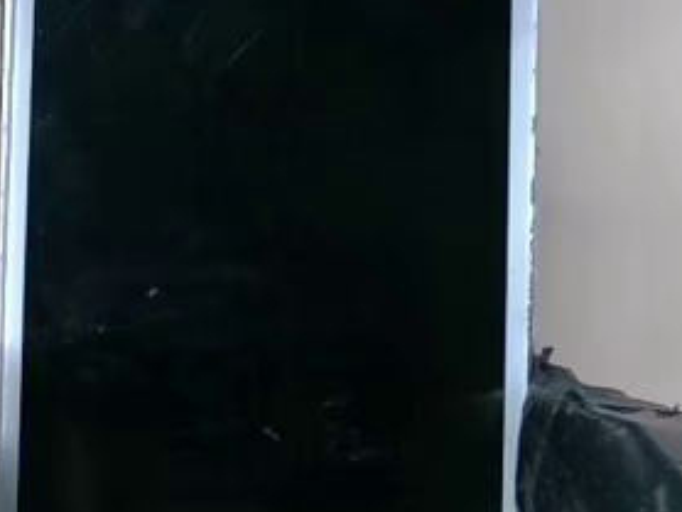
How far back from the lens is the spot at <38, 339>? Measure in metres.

About 0.088 metres.

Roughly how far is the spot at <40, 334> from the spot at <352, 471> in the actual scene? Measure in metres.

About 0.032 metres.

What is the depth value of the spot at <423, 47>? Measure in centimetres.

About 9.7 centimetres.

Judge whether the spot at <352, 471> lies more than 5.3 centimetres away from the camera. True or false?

True.

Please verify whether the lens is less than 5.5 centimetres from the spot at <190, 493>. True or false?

False.

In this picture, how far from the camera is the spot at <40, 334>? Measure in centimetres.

About 8.8 centimetres.

